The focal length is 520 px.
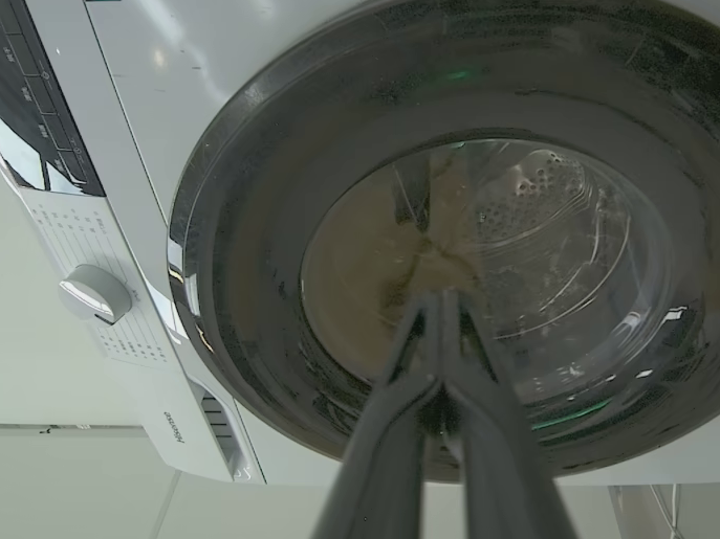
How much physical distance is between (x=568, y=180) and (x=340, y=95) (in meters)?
0.198

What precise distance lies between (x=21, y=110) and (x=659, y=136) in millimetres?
454

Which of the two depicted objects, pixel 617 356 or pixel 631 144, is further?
pixel 617 356

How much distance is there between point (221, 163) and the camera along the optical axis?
0.351m

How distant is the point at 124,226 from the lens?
1.493ft

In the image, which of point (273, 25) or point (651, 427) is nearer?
point (273, 25)

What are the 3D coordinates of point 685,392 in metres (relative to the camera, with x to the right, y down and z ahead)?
(0.294, 0.112, 0.431)

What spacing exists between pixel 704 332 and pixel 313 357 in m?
0.336

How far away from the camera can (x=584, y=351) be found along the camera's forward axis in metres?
0.479

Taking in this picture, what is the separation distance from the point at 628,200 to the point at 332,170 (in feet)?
0.729

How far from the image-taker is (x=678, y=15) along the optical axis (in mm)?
277

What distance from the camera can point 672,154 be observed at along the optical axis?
0.309 metres

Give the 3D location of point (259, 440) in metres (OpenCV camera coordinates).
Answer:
(-0.112, 0.191, 0.598)

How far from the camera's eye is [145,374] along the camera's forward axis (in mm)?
554

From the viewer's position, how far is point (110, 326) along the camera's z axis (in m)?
0.519

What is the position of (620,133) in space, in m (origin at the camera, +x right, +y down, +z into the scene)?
(0.163, -0.086, 0.307)

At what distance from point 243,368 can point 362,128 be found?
0.246m

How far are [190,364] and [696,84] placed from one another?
1.603ft

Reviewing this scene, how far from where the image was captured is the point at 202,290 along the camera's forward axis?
0.418 metres

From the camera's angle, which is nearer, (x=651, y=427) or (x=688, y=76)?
(x=688, y=76)

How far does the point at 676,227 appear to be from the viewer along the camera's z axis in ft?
1.142
